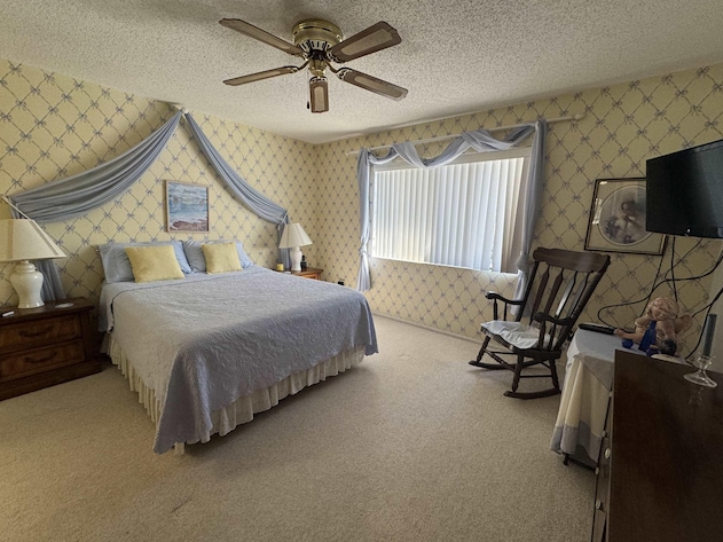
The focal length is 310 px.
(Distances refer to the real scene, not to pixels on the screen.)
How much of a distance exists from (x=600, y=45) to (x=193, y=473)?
3443 millimetres

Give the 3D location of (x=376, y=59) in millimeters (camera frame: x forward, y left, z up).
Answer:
(2197, -105, 1484)

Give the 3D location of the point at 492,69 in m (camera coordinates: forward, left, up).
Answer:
(2.30, -0.96, 1.48)

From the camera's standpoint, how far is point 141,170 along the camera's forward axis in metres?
3.08

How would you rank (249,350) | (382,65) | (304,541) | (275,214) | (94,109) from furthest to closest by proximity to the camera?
(275,214), (94,109), (382,65), (249,350), (304,541)

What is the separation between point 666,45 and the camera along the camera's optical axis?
1.93 metres

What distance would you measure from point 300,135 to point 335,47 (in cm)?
290

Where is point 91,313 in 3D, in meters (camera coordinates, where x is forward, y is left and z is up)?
(2.69, 2.30, -0.36)

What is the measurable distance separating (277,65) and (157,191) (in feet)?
6.40

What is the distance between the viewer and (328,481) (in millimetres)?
1635

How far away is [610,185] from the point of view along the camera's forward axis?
2.56 meters

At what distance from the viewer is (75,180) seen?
2.74 meters

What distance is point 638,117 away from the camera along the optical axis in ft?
7.96

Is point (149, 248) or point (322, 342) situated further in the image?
point (149, 248)

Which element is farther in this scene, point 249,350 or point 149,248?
point 149,248

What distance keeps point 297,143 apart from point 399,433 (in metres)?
4.01

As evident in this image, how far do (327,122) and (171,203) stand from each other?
77.3 inches

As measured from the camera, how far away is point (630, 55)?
2062 millimetres

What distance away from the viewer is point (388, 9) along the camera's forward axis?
168 centimetres

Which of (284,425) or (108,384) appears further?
(108,384)

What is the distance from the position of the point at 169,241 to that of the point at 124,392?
1652mm

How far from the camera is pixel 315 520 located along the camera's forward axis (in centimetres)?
143

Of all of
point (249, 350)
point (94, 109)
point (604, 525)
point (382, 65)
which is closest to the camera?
point (604, 525)
